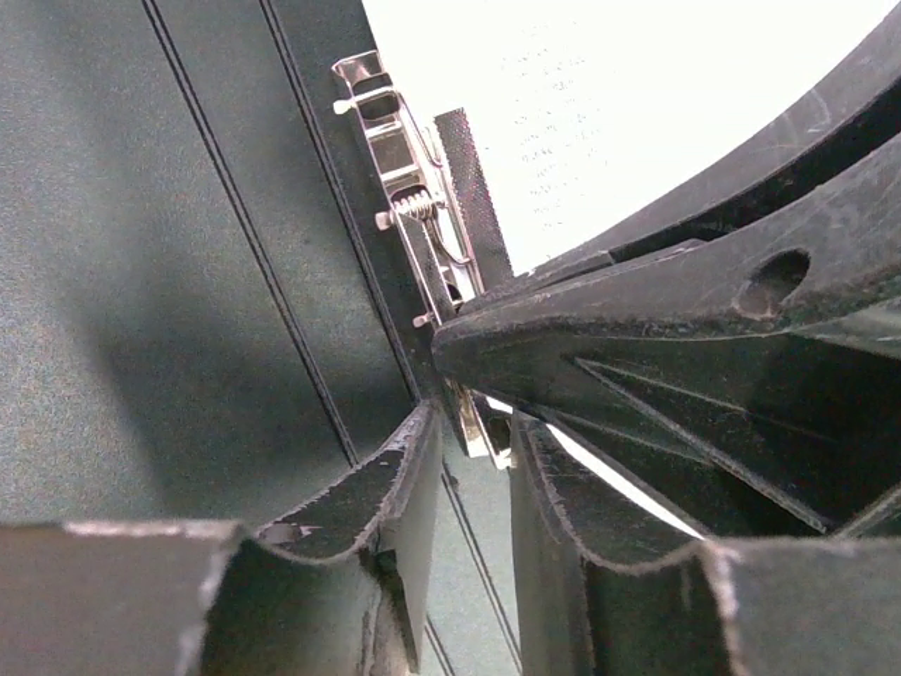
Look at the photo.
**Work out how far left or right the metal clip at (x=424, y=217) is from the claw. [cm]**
Left by 1.1cm

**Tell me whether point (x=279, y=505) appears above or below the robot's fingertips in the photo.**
Below

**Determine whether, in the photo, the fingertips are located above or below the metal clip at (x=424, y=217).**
Below

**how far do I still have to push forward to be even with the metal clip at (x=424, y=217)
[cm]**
About 2.6cm

